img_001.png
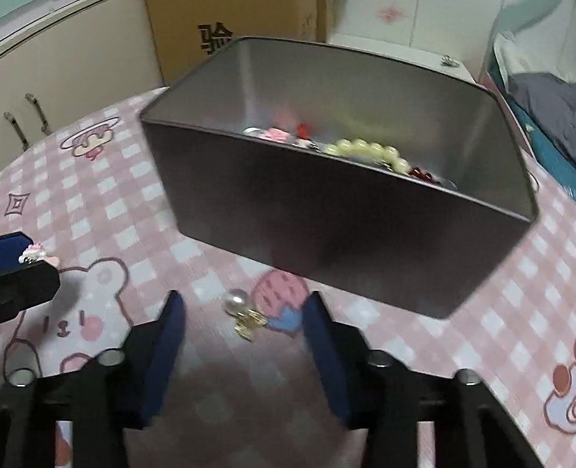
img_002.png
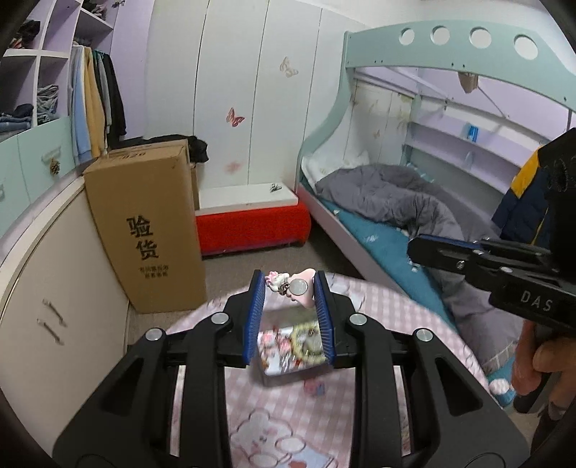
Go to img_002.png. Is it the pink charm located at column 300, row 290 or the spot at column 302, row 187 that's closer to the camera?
The pink charm located at column 300, row 290
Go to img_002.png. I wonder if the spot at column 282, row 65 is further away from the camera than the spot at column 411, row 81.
No
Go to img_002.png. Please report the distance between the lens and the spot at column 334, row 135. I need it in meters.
1.627 metres
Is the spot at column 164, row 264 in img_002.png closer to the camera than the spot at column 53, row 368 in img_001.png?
No
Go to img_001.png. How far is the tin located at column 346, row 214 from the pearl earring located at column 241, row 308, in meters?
0.057 metres
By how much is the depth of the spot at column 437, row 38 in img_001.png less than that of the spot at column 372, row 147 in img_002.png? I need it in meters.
0.694 metres
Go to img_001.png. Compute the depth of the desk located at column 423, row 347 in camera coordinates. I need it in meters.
0.119 metres
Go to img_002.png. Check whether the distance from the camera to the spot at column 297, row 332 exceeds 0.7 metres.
No
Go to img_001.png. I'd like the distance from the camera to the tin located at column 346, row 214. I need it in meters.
0.099 metres
